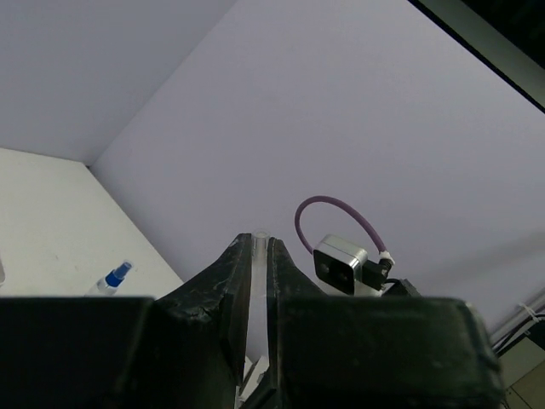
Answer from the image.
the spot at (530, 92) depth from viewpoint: 205.3 centimeters
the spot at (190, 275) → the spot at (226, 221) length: 17.7 centimeters
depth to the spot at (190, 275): 88.2 centimeters
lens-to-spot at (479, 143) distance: 73.5 centimeters
